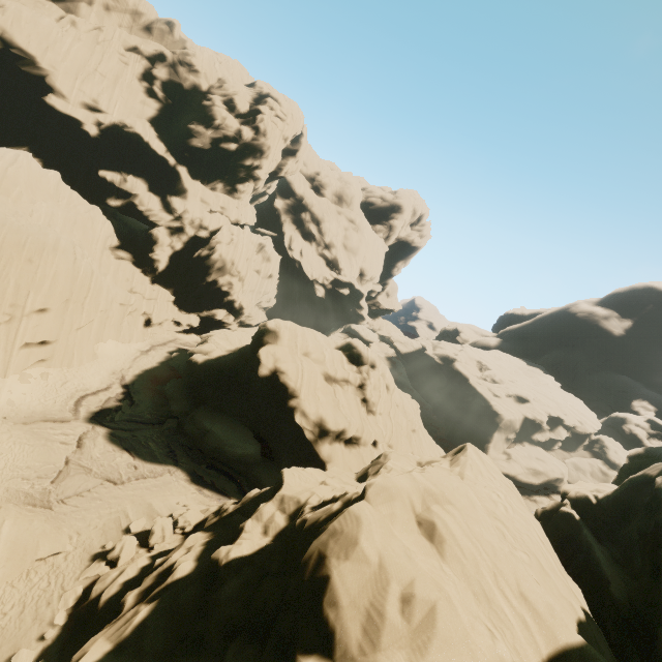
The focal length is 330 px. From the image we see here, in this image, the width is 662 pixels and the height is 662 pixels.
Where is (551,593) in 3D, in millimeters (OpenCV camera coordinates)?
(6979, 8287, 10461)

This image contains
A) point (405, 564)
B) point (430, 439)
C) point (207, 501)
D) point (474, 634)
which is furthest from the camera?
point (430, 439)

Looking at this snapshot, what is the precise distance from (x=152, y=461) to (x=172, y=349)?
21.0 m

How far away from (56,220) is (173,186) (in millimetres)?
16081

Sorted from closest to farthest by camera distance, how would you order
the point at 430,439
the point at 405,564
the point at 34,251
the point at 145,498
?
the point at 405,564, the point at 145,498, the point at 34,251, the point at 430,439

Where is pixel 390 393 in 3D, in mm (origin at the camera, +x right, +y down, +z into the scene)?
(5525, 5814, 30750)

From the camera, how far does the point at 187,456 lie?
2434 cm

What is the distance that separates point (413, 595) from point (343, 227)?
7042 cm

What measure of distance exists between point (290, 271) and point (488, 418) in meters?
41.9

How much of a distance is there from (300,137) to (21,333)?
163ft

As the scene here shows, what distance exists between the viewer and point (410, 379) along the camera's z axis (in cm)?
6856

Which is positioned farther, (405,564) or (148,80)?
(148,80)

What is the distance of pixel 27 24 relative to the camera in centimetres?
3622

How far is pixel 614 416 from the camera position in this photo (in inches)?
2159

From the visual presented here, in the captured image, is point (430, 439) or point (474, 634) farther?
point (430, 439)

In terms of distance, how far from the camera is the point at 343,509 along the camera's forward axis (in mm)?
10383

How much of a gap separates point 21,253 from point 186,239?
67.9ft

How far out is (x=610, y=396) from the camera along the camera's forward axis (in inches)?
2525

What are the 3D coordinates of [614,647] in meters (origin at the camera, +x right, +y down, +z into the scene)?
(12.43, 13.84, 14.49)

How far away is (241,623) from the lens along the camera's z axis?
8.97m

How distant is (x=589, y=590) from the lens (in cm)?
1627

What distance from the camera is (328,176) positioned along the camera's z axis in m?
78.8

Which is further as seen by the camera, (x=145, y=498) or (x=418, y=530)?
(x=145, y=498)
